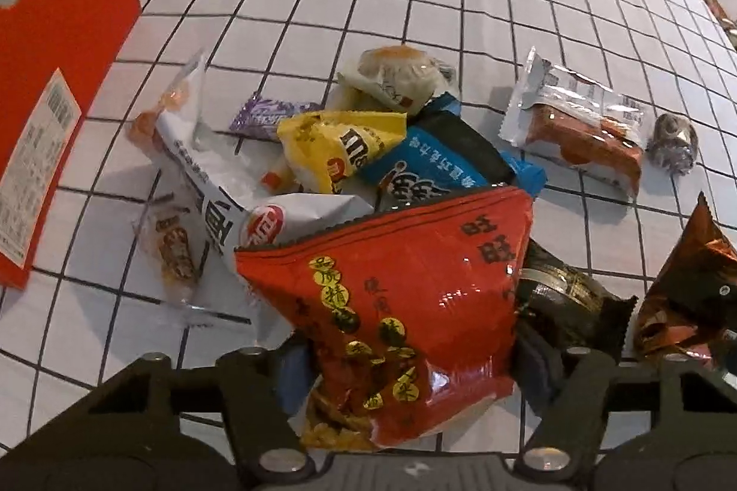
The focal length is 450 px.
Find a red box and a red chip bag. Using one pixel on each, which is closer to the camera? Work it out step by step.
Red box: pixel (88, 18), depth ≈ 17.8 cm
Red chip bag: pixel (401, 299), depth ≈ 11.0 cm
Depths: 11.0 < 17.8
Closer: red chip bag
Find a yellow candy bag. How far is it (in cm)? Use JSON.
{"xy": [325, 145], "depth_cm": 16.2}
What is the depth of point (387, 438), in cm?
11.7
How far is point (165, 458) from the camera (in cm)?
5.3
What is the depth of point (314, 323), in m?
0.109
